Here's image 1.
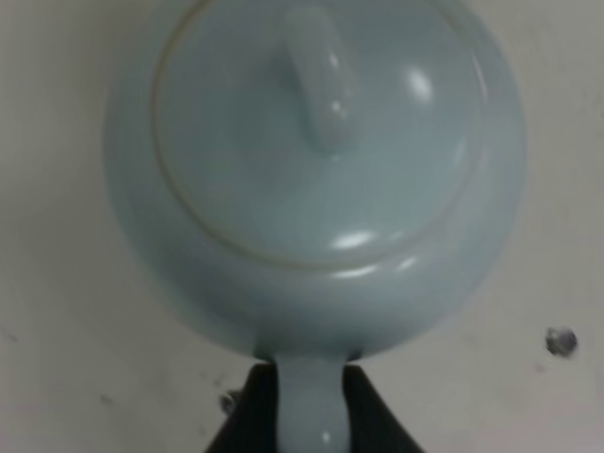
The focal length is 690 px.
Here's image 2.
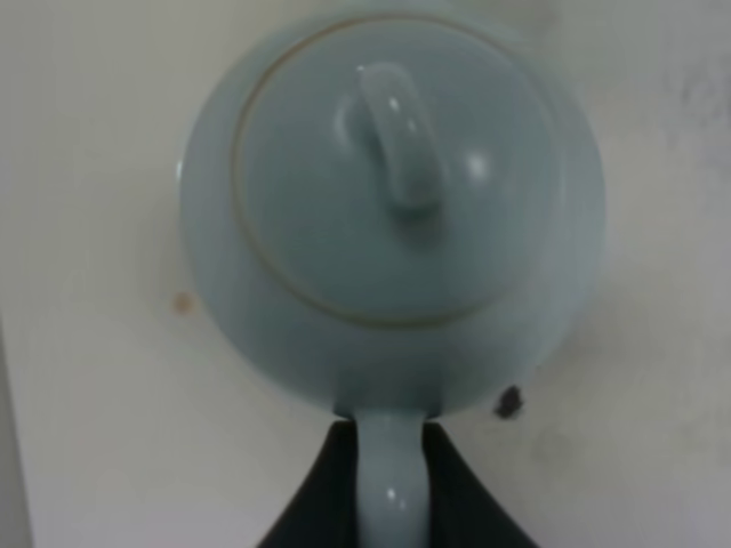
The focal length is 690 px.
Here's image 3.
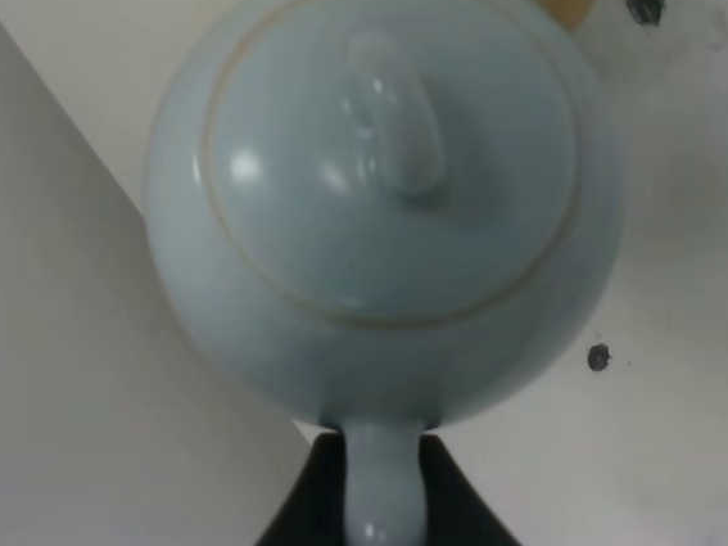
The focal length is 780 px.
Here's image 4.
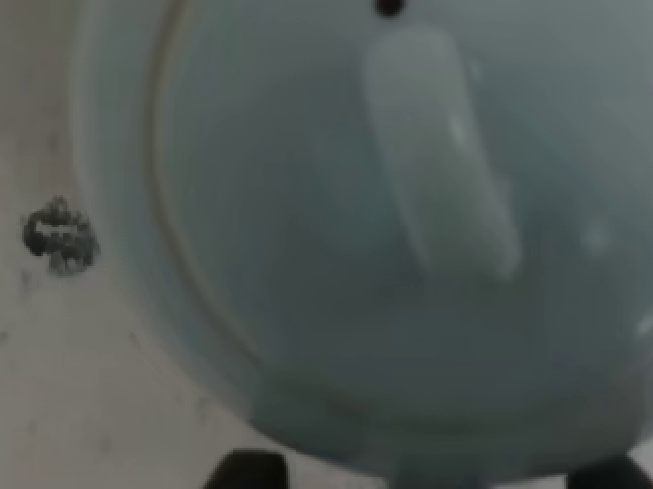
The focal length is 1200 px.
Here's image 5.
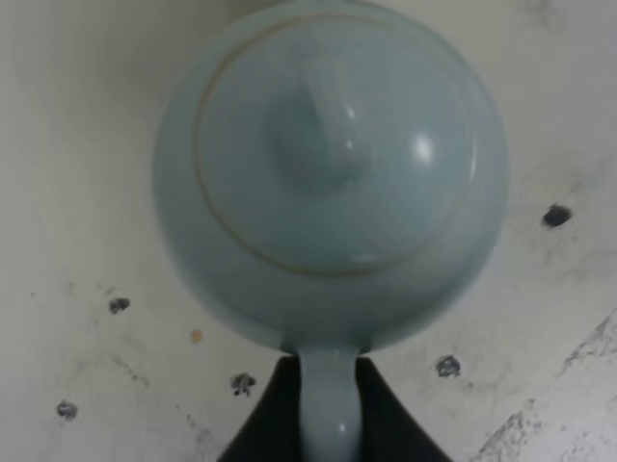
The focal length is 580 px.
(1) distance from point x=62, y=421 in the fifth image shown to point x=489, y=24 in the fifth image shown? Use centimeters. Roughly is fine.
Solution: 28 cm
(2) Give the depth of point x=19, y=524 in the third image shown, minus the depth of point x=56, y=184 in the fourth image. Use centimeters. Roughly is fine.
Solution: 19 cm
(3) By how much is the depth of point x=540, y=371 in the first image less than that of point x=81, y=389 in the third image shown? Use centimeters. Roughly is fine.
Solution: 16 cm
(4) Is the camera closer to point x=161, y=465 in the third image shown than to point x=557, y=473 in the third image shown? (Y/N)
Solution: N
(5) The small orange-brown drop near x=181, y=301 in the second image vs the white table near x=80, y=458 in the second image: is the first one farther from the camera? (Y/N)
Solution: N
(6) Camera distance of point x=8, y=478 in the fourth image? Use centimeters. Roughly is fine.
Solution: 19 cm
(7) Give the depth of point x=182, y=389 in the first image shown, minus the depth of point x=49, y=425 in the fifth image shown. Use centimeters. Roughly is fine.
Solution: -7 cm
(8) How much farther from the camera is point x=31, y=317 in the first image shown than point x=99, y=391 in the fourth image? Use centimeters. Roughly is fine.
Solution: 8 cm
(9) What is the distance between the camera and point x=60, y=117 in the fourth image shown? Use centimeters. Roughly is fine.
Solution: 17 cm
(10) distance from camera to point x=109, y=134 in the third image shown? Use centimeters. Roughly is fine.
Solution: 35 cm
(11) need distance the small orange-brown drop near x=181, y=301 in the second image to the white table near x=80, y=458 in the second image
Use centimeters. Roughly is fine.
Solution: 11 cm
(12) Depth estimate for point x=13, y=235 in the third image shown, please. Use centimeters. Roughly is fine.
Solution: 38 cm
